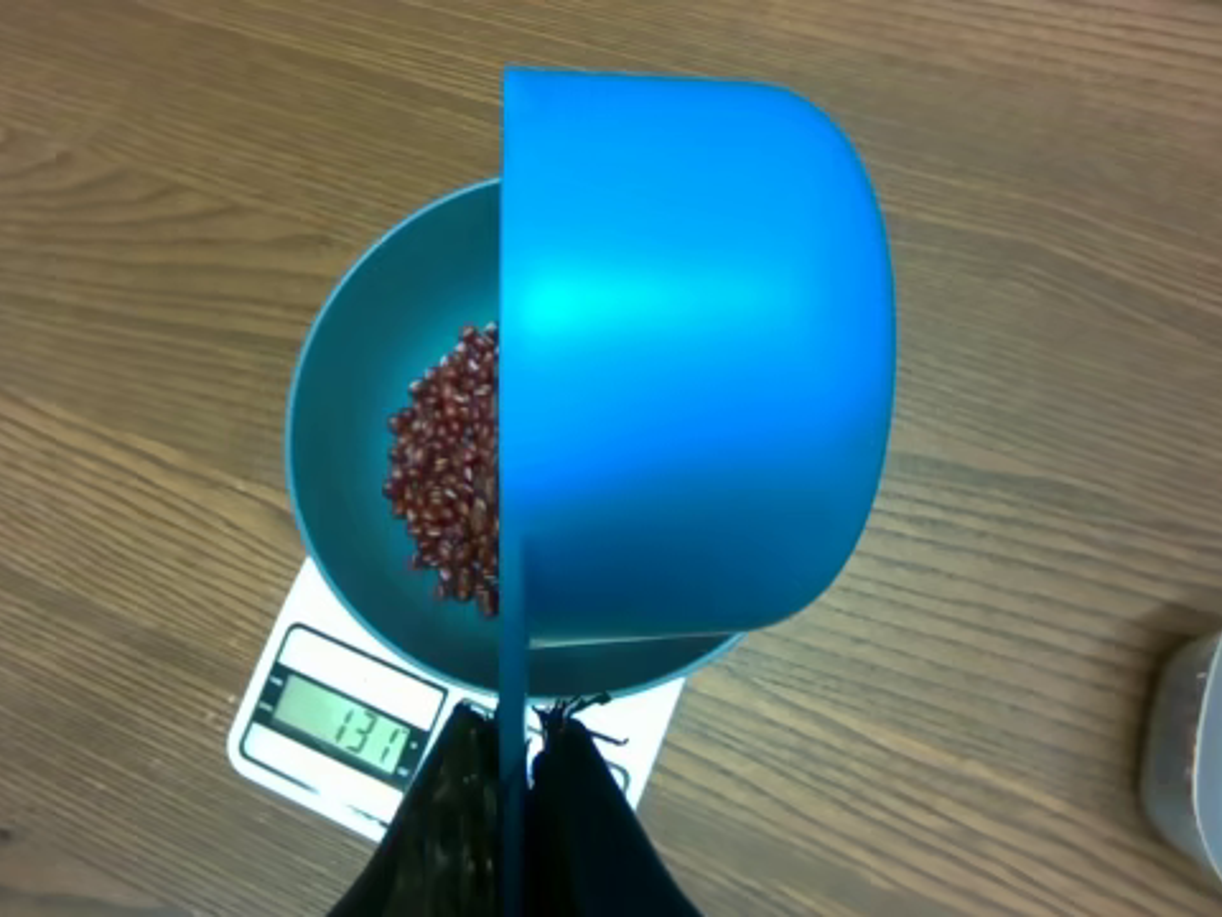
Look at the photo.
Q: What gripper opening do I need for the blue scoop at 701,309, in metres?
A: 0.046
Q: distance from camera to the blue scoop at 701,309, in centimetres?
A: 9.1
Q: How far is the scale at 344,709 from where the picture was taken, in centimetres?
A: 31.5
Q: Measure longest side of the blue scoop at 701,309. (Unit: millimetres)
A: 71
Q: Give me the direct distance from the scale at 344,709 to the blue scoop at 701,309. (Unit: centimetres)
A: 26.8
